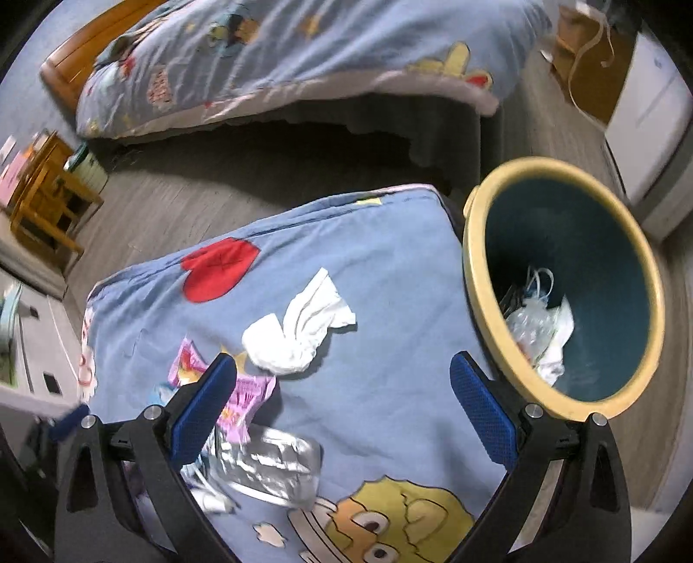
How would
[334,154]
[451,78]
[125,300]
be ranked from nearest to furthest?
1. [451,78]
2. [125,300]
3. [334,154]

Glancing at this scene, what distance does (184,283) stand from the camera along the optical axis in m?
0.238

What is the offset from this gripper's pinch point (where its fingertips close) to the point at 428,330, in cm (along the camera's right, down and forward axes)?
(6.3, -0.2, 6.0)

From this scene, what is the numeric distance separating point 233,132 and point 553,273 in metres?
0.951

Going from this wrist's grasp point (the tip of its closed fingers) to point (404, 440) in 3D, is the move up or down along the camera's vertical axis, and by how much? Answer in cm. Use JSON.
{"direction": "down", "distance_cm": 7.6}

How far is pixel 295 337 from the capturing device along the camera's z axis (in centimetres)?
19.8

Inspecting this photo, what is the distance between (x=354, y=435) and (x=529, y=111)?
3.482 feet

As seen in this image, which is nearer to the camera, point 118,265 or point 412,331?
point 412,331

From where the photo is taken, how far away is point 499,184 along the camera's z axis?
0.199 meters

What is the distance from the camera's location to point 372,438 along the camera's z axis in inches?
6.60

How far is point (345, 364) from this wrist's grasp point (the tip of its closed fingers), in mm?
69

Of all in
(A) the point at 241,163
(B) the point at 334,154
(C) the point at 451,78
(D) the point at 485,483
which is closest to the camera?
(D) the point at 485,483

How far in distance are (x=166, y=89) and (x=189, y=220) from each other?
1.270 feet

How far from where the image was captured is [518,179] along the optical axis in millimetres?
206

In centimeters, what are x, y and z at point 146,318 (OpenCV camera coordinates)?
(-22.0, 3.8, 23.8)

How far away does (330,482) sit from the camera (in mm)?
160

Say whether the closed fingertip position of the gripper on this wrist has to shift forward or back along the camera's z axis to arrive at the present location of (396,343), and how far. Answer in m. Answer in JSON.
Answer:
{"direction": "forward", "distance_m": 0.062}

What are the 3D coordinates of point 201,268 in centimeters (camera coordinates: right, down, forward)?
(-14.2, -1.5, 23.9)

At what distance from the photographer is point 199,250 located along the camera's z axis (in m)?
0.247

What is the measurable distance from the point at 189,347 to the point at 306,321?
0.111m

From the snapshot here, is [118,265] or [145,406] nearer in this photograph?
[145,406]

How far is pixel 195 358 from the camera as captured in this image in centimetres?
19.3

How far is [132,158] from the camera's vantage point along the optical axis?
0.916 meters

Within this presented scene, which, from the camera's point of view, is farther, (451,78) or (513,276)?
(513,276)

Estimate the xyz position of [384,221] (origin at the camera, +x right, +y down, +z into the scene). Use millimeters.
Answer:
(36, -55, 229)

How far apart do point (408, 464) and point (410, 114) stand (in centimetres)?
43.2

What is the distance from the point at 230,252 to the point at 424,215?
185 millimetres
